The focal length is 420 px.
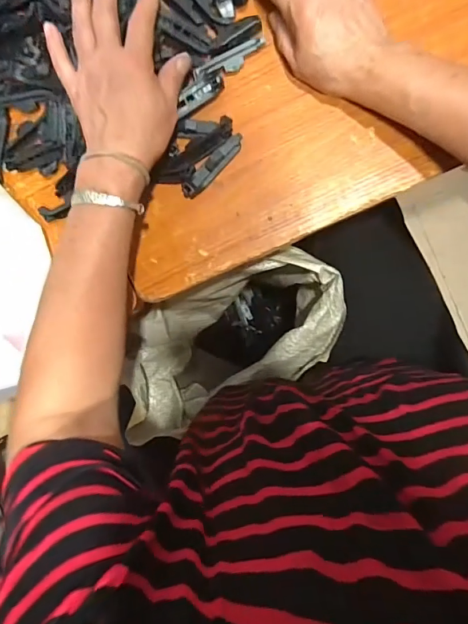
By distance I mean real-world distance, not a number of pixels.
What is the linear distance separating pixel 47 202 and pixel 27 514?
1.023ft

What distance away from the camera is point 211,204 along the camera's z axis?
1.374 ft

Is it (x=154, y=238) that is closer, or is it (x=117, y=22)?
(x=117, y=22)

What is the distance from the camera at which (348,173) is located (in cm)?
40.2

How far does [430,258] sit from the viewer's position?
96.0cm

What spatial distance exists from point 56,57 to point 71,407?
30.2 centimetres

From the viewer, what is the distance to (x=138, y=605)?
0.211 metres

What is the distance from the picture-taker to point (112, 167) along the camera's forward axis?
0.344m

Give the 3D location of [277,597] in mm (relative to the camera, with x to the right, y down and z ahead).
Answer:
(34, 222, 324)

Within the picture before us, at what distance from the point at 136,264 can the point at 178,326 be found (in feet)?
0.695

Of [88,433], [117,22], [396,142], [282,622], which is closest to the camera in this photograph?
[282,622]

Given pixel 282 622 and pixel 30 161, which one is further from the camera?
pixel 30 161

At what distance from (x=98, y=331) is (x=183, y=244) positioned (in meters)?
0.133

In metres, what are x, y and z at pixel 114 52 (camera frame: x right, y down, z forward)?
(-0.101, -0.220, 0.352)

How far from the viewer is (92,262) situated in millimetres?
341

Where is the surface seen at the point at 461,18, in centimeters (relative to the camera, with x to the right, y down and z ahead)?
(20.5, -26.4, 37.3)

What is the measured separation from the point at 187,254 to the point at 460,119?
26.1 centimetres

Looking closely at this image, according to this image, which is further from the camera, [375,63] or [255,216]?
[255,216]

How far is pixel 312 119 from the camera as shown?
0.399 metres

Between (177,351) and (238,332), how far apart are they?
0.192 meters

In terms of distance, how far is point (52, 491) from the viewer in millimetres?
259

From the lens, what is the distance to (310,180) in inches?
15.94

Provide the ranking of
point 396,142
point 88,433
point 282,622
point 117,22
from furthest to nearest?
point 396,142
point 117,22
point 88,433
point 282,622
